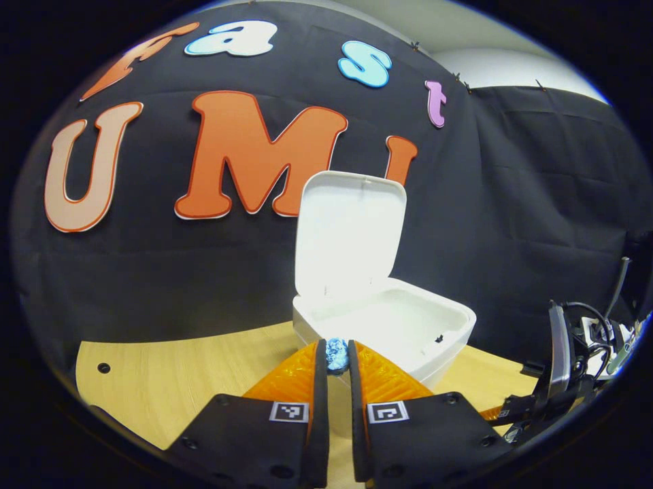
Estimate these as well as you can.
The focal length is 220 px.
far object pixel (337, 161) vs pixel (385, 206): Pixel (337, 161)
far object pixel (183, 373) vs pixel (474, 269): Pixel (474, 269)
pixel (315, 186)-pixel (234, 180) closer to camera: Pixel (315, 186)
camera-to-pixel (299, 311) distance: 23.8 centimeters
